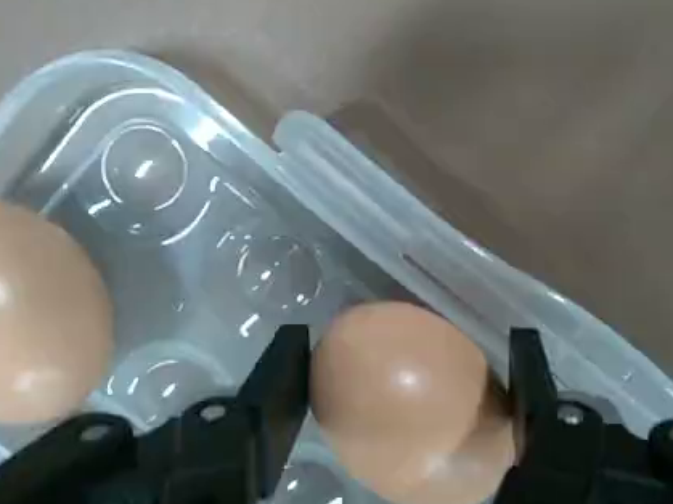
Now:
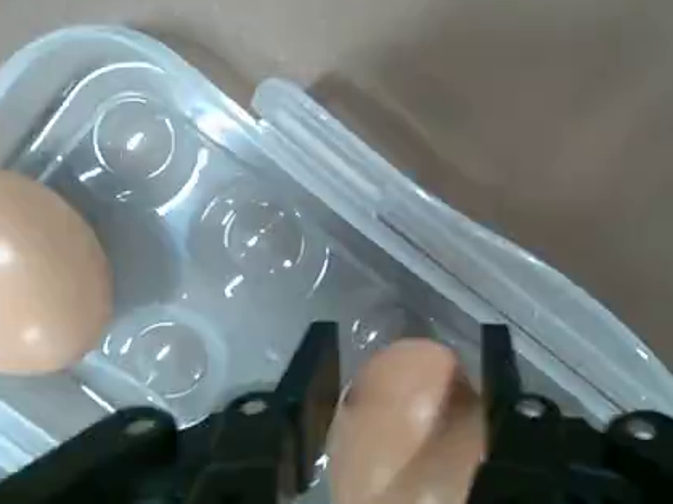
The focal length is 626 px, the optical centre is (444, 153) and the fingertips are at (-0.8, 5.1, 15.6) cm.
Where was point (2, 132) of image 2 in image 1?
[4, 162]
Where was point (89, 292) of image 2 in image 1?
[88, 329]
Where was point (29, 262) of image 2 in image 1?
[25, 299]
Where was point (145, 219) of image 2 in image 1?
[154, 252]
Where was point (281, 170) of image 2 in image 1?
[299, 203]
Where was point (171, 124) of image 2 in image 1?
[182, 151]
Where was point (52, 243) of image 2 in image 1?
[50, 277]
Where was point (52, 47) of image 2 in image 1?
[57, 73]
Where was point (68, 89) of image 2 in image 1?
[74, 116]
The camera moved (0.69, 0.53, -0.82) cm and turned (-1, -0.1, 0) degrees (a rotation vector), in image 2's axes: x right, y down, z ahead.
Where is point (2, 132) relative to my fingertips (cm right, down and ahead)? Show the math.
In image 1: (4, 162)
Lens distortion: small
Without the rotation = (4, 162) rotated by (1, 0.1, 0) degrees = (6, 151)
Disparity in y = 151 - 132 = 19 px
Pixels from centre = 151 - 153 = -2 px
Depth = (focal length * move down - pixels from centre * move ahead) / disparity = (626 * 0.53 - (-2) * (-0.82)) / 19 = (331.78 - 1.64) / 19 = 330.14 / 19 = 17.4 cm
Right of the camera ≈ -12.5 cm
Down from the camera ≈ -0.6 cm
Offset = (right, down, depth) - fingertips = (-12.5, -0.6, 17.4) - (-0.8, 5.1, 15.6) = (-11.7, -5.7, 1.8) cm
Would closing now pinch that exact spot? no
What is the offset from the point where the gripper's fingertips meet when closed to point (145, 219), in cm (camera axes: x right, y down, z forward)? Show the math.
In image 1: (154, 252)
Lens distortion: small
Without the rotation = (154, 252) rotated by (1, 0.1, 0) degrees = (156, 241)
Disparity in y = 241 - 219 = 22 px
Pixels from centre = 241 - 153 = 88 px
Depth = (focal length * move down - pixels from centre * move ahead) / disparity = (626 * 0.53 - 88 * (-0.82)) / 22 = (331.78 - (-72.16)) / 22 = 403.94 / 22 = 18.4 cm
Right of the camera = (x - centre x) * depth / focal length = (145 - 444) * 18.4 / 626 = -8.8 cm
Down from the camera = (y - centre y) * depth / focal length = (219 - 153) * 18.4 / 626 = 1.9 cm
Offset = (right, down, depth) - fingertips = (-8.8, 1.9, 18.4) - (-0.8, 5.1, 15.6) = (-8.0, -3.2, 2.8) cm
Would closing now pinch that exact spot? no
